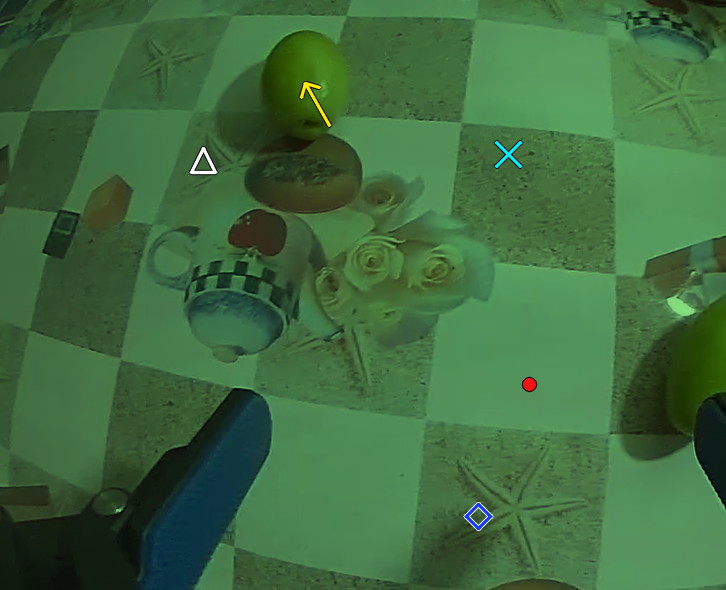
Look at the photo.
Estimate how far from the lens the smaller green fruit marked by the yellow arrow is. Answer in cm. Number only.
19.1
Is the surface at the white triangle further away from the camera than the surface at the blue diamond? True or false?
True.
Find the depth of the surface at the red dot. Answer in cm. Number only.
17.6
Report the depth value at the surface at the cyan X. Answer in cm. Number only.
20.1
